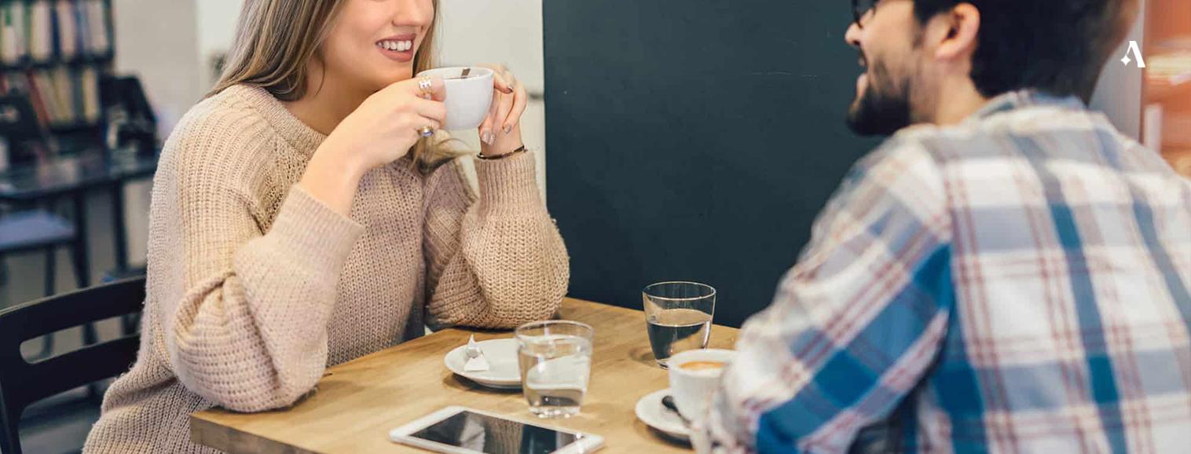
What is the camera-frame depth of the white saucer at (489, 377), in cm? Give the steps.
Edges: (443, 362), (518, 362)
Physical size across the view ~ 9.6 cm
Size in pixels = 518 - 443 = 75 px
Focal length ~ 1160 px
Distance = focal length * physical size / size in pixels = 1160 * 9.6 / 75 = 148.5 cm
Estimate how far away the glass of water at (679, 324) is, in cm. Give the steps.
Edges: (663, 281), (663, 367)
Physical size across the view ~ 11.0 cm
Size in pixels = 367 - 281 = 86 px
Distance = focal length * physical size / size in pixels = 1160 * 11.0 / 86 = 148.4 cm
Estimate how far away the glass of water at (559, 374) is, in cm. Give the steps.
Edges: (554, 319), (554, 418)
Physical size across the view ~ 10.9 cm
Size in pixels = 418 - 319 = 99 px
Distance = focal length * physical size / size in pixels = 1160 * 10.9 / 99 = 127.7 cm
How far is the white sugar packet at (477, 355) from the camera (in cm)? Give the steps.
Edges: (472, 333), (472, 372)
Physical size across the view ~ 4.8 cm
Size in pixels = 372 - 333 = 39 px
Distance = focal length * physical size / size in pixels = 1160 * 4.8 / 39 = 142.8 cm
